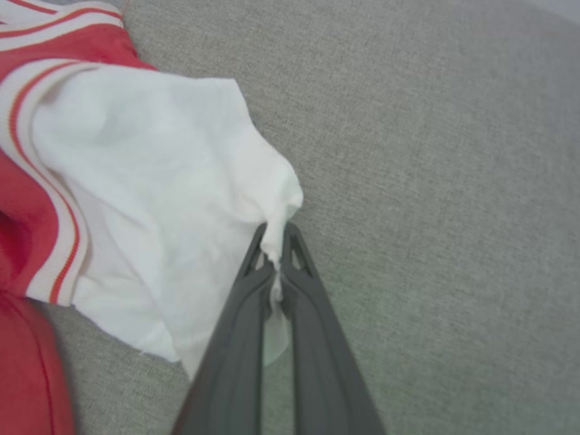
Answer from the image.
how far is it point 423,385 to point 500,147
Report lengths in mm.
133

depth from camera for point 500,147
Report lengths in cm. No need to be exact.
17

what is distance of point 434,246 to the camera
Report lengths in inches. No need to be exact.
6

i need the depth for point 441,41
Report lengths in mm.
185

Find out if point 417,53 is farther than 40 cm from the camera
nope

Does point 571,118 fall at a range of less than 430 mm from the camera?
yep

